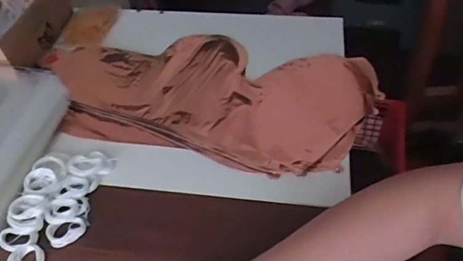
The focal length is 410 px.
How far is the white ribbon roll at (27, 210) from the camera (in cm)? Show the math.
Opposite edges: (7, 212), (44, 212)
Real span ≈ 3.8 cm
Span in the image = 44 - 7 = 37 px
Distance = focal length * real span / span in the image = 410 * 3.8 / 37 = 42.1 cm
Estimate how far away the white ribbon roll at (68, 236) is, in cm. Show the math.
Opposite edges: (47, 239), (86, 224)
Real span ≈ 4.1 cm
Span in the image = sqrt((86 - 47)^2 + (239 - 224)^2) = 42 px
Distance = focal length * real span / span in the image = 410 * 4.1 / 42 = 40.0 cm
